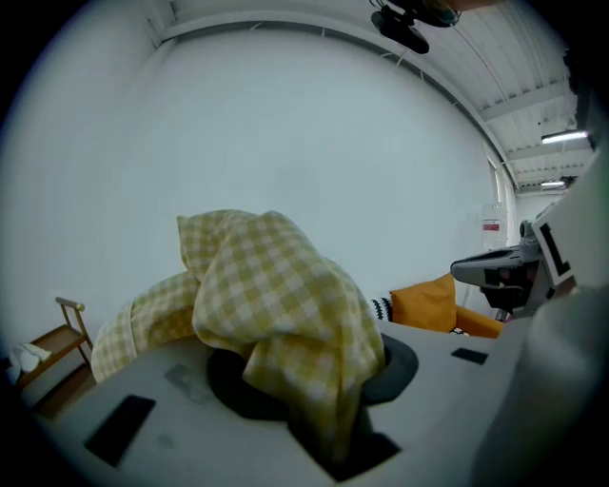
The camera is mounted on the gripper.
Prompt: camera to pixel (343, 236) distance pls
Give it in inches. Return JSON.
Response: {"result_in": 25.1}

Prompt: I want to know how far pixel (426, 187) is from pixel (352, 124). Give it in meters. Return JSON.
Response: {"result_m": 0.611}

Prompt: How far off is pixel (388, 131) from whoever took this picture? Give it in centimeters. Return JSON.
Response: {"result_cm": 65.7}

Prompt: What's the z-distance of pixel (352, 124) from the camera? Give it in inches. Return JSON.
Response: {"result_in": 23.9}

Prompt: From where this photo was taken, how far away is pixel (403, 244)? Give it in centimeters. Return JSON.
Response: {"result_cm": 71.3}

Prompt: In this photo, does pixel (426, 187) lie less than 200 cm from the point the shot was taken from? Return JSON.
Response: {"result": true}

